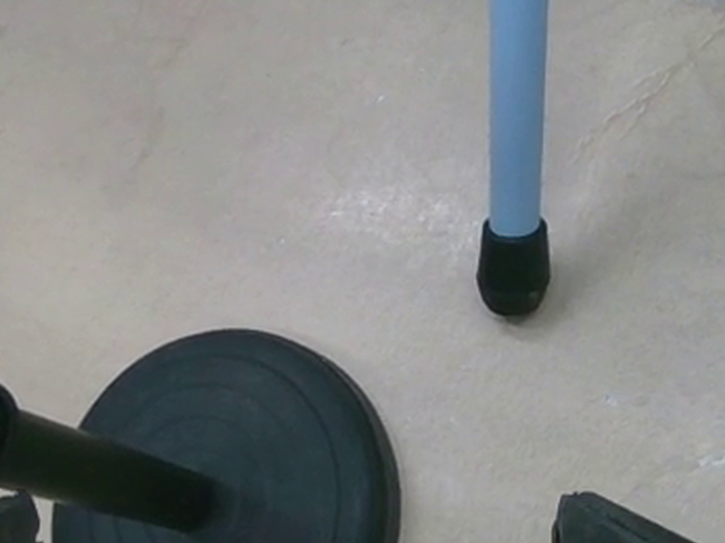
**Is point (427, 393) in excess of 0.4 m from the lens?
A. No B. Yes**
A

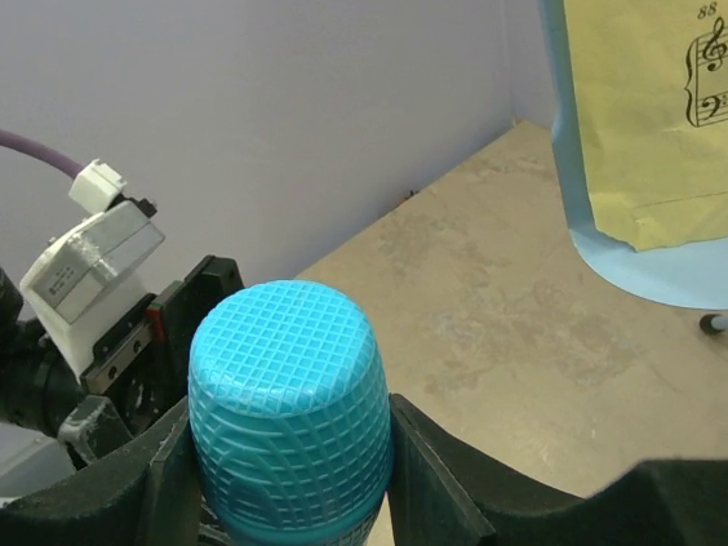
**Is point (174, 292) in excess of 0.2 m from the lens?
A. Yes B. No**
A

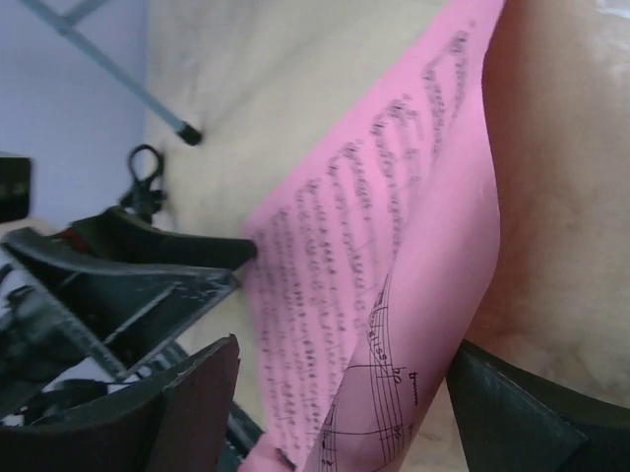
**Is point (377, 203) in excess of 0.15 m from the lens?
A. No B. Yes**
B

